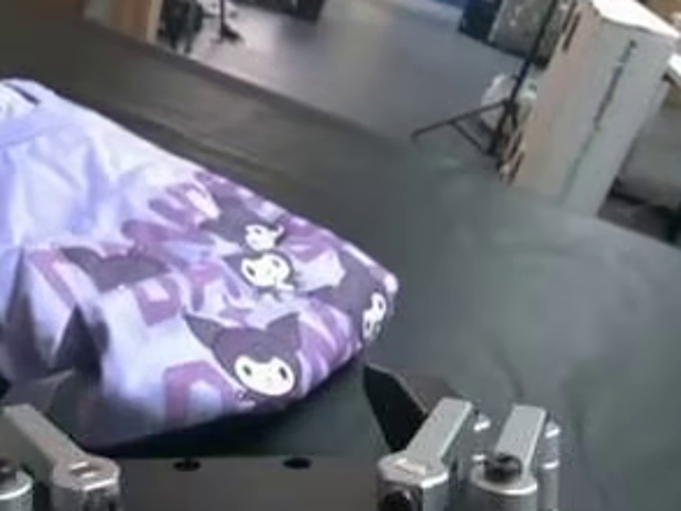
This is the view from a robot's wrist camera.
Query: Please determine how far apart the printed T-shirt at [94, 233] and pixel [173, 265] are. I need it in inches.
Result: 1.8 in
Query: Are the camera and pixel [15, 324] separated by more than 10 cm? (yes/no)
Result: Yes
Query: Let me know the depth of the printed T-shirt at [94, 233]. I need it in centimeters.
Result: 31.6 cm
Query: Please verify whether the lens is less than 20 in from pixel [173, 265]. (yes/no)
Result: Yes
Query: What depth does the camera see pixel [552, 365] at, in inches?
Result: 16.8 in
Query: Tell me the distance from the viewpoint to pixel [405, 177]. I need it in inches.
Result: 23.5 in
